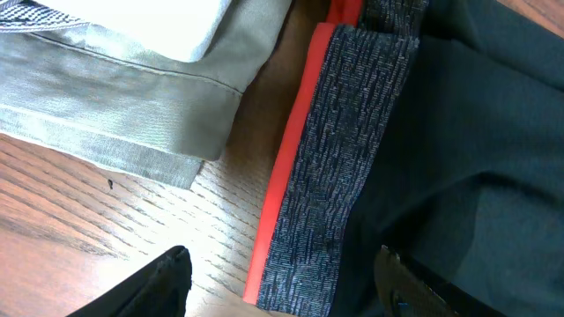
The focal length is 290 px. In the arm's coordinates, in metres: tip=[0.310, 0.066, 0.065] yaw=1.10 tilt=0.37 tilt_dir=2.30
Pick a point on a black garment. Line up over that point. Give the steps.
Black garment: pixel (459, 203)
Spot straight below the gripper: (267, 212)
Offset right in the picture ≈ 0.119 m
Offset up in the picture ≈ -0.001 m
Picture right, in the arm's axes = (cos(yaw), sin(yaw)) = (cos(1.10), sin(1.10)) = (0.454, 0.891)
Picture up, in the arm's axes = (-sin(yaw), cos(yaw)) = (-0.891, 0.454)
Move = offset right · picture right + offset up · picture up = 0.119 · (0.454, 0.891) + (-0.001) · (-0.891, 0.454) = (0.055, 0.106) m
New position = tip + move = (0.310, 0.066) + (0.055, 0.106) = (0.365, 0.172) m
Length of the move = √(0.055² + 0.106²) = 0.119 m
Lined up before the move (within 0.02 m)? 0.119 ≥ 0.02, so no
